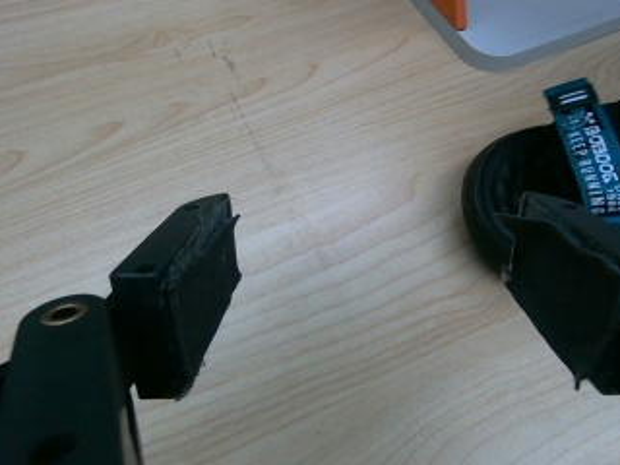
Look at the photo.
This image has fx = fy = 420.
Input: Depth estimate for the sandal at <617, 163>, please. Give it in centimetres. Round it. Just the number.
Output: 15
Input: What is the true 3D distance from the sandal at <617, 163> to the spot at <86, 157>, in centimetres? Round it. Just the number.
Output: 25
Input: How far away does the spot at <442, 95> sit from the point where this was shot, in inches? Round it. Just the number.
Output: 10
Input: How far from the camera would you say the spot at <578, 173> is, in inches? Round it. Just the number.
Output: 6
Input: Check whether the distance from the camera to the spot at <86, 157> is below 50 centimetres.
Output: Yes
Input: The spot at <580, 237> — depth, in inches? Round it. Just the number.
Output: 3
